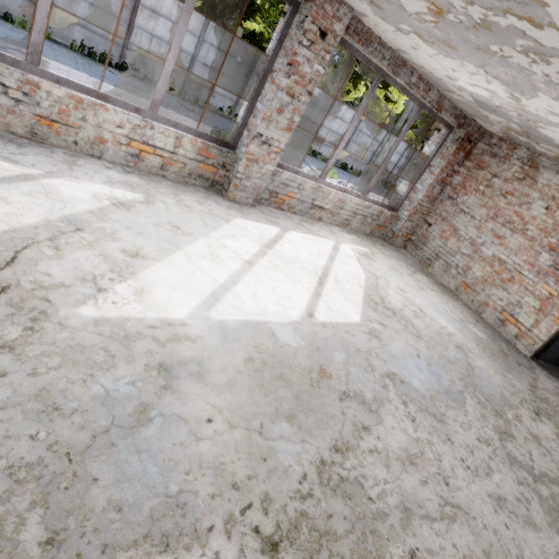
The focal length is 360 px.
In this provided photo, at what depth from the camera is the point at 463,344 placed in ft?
18.2

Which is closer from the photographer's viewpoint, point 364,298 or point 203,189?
point 364,298

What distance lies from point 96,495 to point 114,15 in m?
19.1

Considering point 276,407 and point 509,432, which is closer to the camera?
point 276,407

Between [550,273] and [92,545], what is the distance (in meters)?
7.60

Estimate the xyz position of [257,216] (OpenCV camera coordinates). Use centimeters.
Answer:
(-33, -103, 583)

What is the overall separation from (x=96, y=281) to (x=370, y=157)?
2657 cm

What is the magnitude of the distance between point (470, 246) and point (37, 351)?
7789 millimetres

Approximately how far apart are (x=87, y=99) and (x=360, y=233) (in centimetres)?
567

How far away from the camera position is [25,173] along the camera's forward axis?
147 inches

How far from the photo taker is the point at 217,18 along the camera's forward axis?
20078mm

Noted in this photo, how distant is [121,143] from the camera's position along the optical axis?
4.77m

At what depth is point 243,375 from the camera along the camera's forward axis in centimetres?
289

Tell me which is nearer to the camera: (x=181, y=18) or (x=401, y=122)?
(x=181, y=18)

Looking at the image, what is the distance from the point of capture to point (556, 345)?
6.57 m

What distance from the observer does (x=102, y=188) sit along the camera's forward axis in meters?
4.22

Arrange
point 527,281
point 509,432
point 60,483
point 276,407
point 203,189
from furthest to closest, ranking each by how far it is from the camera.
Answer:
point 527,281 > point 203,189 > point 509,432 > point 276,407 > point 60,483

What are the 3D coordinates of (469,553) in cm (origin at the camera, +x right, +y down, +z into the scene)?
(130, 187, 251)

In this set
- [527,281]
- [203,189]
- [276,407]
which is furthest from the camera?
[527,281]

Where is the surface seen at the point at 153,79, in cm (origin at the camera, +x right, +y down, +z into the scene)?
(-600, -963, 1729)

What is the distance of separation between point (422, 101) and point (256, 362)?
6.15 metres

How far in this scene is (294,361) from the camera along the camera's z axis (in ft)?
10.8

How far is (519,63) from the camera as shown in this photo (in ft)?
10.8
